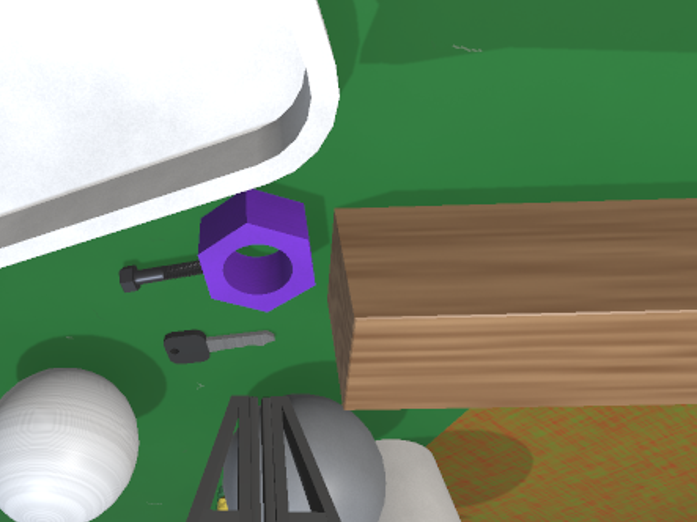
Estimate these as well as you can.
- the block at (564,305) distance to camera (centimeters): 20.2
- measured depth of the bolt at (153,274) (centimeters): 23.0
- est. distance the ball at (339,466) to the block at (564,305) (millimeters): 112
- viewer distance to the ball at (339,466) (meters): 0.257
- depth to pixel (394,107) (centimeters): 20.3
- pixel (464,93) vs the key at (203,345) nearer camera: pixel (464,93)
